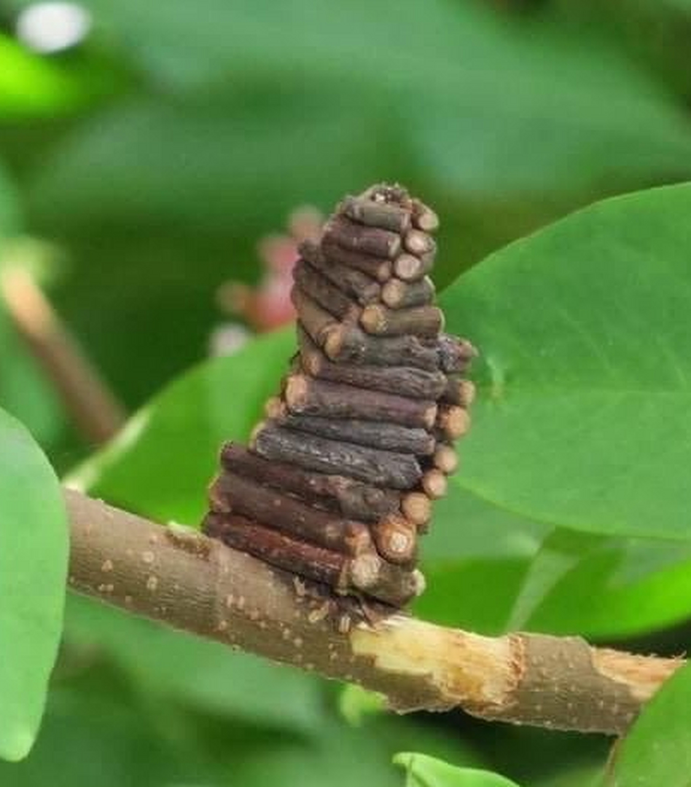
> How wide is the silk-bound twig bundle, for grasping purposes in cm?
It measures about 1.0 cm.
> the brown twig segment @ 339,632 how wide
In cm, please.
0.7 cm
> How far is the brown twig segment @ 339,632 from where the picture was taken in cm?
15.7 cm from the camera.
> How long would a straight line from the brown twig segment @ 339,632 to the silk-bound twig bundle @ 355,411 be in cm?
About 1.2 cm.
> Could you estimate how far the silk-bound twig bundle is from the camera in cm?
15.5 cm, roughly.
